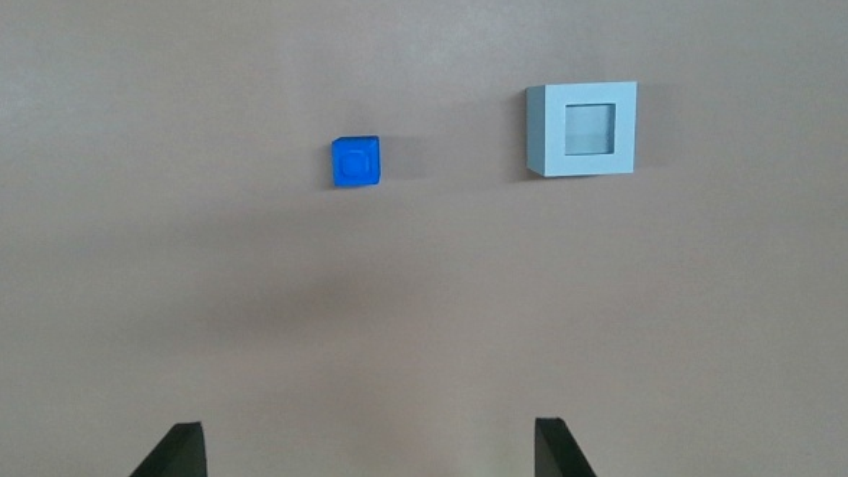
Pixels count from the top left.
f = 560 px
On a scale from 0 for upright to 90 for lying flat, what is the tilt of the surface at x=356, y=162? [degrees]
81

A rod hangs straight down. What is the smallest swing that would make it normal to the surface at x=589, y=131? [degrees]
1

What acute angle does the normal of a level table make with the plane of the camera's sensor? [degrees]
77

